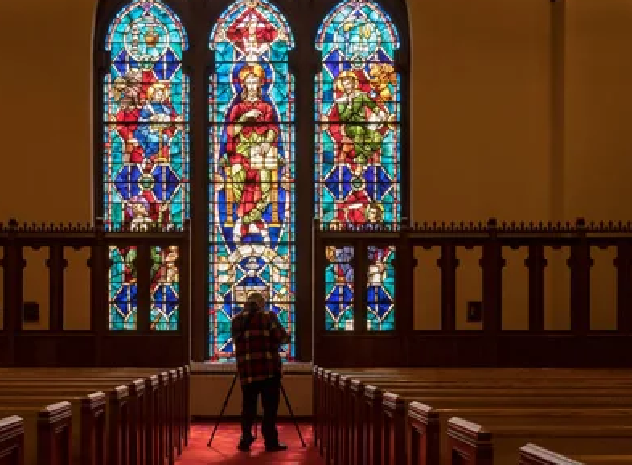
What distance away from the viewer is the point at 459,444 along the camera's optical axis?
345cm

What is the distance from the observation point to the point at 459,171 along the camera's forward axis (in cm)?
1269

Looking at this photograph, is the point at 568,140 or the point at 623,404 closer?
the point at 623,404

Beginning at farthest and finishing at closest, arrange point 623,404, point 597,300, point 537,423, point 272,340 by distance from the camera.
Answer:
point 597,300
point 272,340
point 623,404
point 537,423

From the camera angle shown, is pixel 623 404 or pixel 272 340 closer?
pixel 623 404

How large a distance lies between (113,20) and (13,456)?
10.5m

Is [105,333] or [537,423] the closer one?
[537,423]

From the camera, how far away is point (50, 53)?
1253cm

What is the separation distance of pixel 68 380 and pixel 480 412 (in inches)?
124

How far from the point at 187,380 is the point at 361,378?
10.7ft

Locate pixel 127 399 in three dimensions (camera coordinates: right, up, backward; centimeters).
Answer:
(-101, -90, -561)

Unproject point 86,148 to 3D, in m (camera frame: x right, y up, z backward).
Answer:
(-2.78, 1.01, -12.51)

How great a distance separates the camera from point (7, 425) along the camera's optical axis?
11.1 feet

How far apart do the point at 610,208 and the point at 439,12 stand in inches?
121

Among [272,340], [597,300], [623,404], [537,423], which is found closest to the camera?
[537,423]

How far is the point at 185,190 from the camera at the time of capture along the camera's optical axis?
13.1m

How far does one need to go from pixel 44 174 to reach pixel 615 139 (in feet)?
22.1

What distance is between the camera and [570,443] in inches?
134

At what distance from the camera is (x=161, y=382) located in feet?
23.7

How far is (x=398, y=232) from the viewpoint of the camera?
31.2 feet

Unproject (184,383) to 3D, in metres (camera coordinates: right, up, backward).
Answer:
(-1.18, -1.35, -9.36)

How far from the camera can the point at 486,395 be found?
5205mm

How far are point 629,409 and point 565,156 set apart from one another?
8210 millimetres
